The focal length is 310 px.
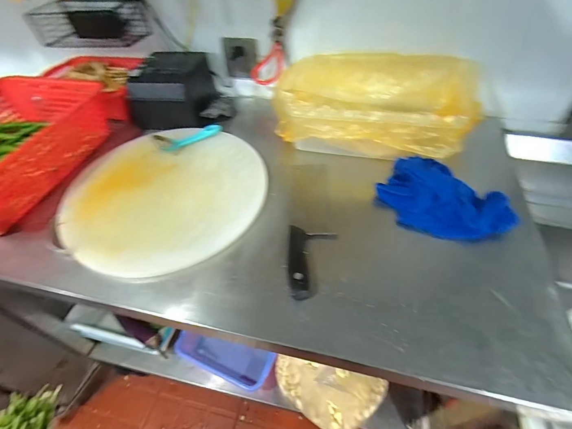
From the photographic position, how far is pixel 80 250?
490 mm

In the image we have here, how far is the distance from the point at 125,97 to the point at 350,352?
2.449 feet

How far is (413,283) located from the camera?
45.3cm

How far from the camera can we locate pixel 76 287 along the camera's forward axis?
0.462 m

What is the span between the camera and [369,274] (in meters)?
0.449

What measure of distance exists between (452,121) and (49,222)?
71.6 centimetres

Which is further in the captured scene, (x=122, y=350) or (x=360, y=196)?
(x=122, y=350)

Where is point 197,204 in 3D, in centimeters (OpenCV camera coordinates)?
(-16.0, -1.9, 55.0)

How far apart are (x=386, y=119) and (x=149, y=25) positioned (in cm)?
63.3

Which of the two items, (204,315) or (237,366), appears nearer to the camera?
(204,315)

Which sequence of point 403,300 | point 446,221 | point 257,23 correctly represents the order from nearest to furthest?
point 403,300 → point 446,221 → point 257,23

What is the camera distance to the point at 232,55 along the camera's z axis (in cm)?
73.8

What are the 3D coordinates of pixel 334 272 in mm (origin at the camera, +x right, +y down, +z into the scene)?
(71, 86, 454)

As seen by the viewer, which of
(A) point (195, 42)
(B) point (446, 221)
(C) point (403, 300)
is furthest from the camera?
(A) point (195, 42)

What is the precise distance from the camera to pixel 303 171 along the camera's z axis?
0.601 m

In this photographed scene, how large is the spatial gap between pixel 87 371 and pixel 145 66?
107.3 cm

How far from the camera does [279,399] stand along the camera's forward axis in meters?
0.890

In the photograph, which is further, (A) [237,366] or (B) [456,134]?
(A) [237,366]

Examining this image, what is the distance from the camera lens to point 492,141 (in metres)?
0.677

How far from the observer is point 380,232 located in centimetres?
50.2

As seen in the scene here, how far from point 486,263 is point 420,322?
148mm

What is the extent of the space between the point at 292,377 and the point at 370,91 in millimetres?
761

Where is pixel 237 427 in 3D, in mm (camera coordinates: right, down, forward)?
(-160, 711, 1018)
